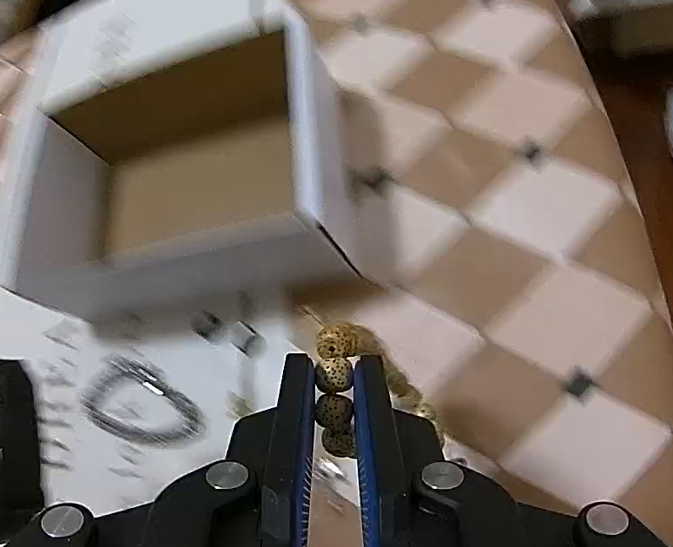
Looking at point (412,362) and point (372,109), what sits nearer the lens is point (412,362).
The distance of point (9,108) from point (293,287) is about 36.4 centimetres.
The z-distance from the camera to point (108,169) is 34.9 centimetres.
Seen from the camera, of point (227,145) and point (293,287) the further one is point (227,145).
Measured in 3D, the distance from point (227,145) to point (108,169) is 9.7 centimetres.
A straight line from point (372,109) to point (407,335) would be 13.4 centimetres long.
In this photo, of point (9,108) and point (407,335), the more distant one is point (9,108).
